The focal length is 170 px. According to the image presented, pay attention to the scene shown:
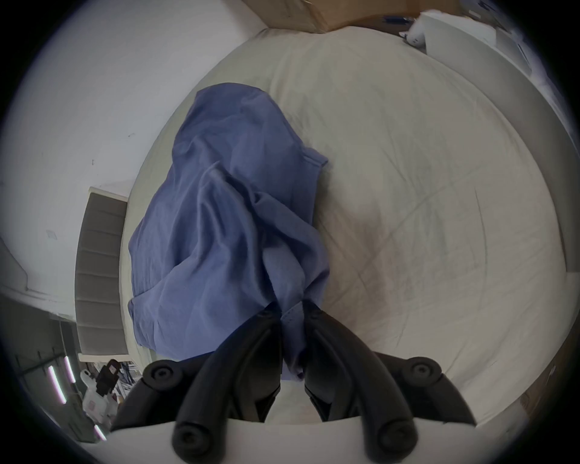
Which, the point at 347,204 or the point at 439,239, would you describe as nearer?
the point at 439,239

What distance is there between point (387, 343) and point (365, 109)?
0.198 m

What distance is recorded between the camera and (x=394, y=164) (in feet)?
0.357

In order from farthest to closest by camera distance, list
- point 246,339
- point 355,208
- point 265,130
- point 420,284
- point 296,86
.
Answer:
point 296,86 → point 265,130 → point 355,208 → point 420,284 → point 246,339

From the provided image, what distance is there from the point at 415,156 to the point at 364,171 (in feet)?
0.146

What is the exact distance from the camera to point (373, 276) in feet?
0.347

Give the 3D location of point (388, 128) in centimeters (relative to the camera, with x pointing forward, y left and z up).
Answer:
(11.3, -8.4, 8.8)

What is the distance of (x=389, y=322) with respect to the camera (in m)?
0.094

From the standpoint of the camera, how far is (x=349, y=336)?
6.4 centimetres

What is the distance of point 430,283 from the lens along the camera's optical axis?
0.084m

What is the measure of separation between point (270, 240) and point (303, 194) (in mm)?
46

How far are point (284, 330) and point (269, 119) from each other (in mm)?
194

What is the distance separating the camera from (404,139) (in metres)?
0.106

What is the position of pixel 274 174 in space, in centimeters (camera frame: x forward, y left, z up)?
(14.1, 1.3, 4.9)

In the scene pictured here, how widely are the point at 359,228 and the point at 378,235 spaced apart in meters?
0.015

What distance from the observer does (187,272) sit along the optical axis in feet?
0.550

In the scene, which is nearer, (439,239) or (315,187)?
(439,239)

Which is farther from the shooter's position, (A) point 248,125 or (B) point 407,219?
(A) point 248,125

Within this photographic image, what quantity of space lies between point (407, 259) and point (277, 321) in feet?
0.296

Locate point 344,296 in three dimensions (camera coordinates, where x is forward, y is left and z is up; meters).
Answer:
(0.114, -0.039, -0.046)

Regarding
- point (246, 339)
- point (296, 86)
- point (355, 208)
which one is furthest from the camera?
point (296, 86)

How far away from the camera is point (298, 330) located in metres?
0.083

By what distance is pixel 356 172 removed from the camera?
0.124 metres
